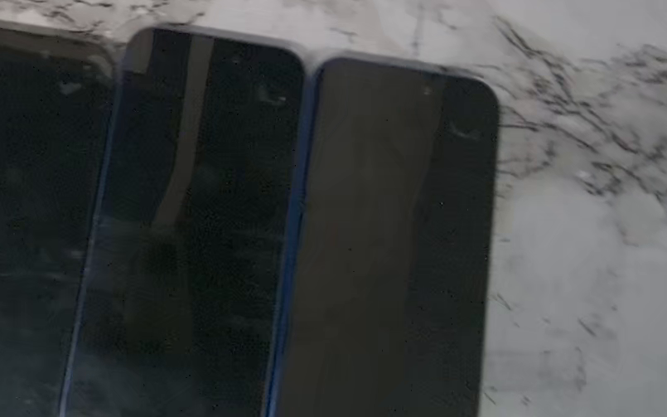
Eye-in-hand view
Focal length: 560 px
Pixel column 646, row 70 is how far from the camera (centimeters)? Somewhere near 26.9 cm.
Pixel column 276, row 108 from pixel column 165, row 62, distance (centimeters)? Around 4.5 cm.
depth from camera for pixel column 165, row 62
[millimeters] Estimated at 202 mm.
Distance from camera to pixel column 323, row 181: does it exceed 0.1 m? yep
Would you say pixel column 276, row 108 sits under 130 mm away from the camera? nope
